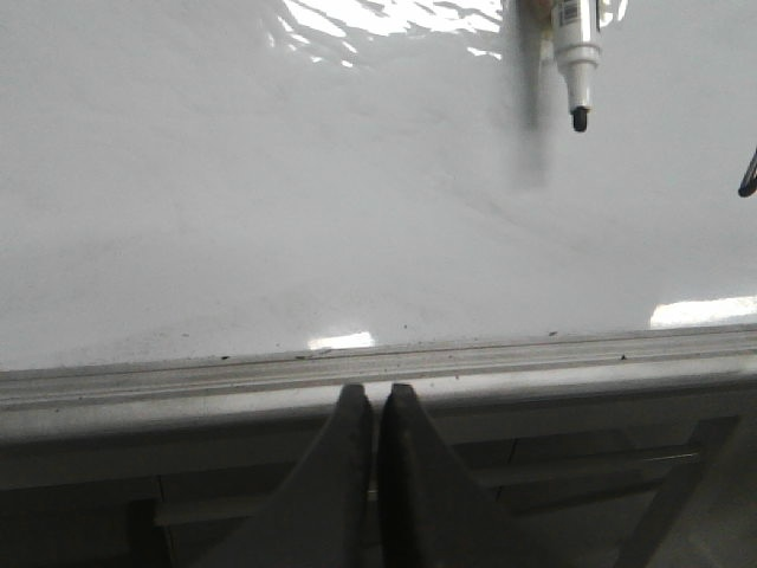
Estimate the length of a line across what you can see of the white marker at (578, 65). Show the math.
Real span ≈ 1.3 cm
Edge pixels: (557, 65), (597, 65)
Apparent span = 597 - 557 = 40 px
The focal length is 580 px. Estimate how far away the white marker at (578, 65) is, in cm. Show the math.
Distance = focal length × real span / apparent span = 580 × 1.3 / 40 = 18.9 cm
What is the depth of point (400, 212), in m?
0.209
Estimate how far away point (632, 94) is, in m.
0.224
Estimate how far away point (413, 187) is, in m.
0.210
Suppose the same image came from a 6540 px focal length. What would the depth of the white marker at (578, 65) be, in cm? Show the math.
Distance = focal length × real span / apparent span = 6540 × 1.3 / 40 = 212.6 cm
